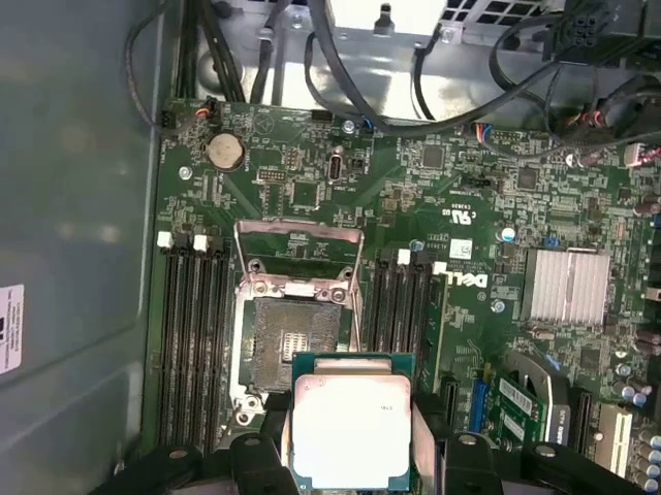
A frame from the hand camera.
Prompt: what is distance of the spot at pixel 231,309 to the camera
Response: The depth is 249 mm.

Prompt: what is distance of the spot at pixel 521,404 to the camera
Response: The depth is 199 mm.

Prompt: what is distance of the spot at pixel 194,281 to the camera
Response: The depth is 247 mm.

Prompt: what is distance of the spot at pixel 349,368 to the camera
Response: The depth is 147 mm.

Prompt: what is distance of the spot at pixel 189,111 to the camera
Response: The depth is 244 mm.

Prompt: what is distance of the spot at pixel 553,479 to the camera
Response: The depth is 94 mm.

